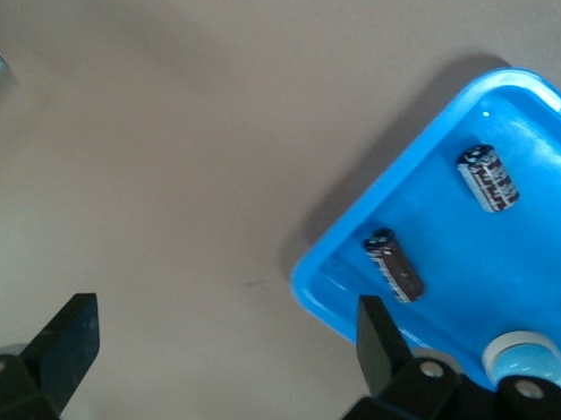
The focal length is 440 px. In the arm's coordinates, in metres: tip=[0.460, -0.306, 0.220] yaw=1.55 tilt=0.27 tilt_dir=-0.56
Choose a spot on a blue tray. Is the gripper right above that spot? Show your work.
Blue tray: pixel (512, 270)
Going straight down, the gripper lands at: (278, 143)
Error right in the image ≈ 0.205 m
Error up in the image ≈ -0.112 m
Image right, in the arm's axes = (cos(yaw), sin(yaw)) = (cos(1.55), sin(1.55)) = (0.021, 1.000)
Image up, in the arm's axes = (-sin(yaw), cos(yaw)) = (-1.000, 0.021)
Move = error right * image right + error up * image up = 0.205 * (0.021, 1.000) + (-0.112) * (-1.000, 0.021) = (0.116, 0.203) m
New position = tip + move = (0.460, -0.306) + (0.116, 0.203) = (0.576, -0.103) m
Distance to move = sqrt(0.116^2 + 0.203^2) = 0.234 m
Lined up (within 0.02 m)? 0.234 >= 0.02, so no
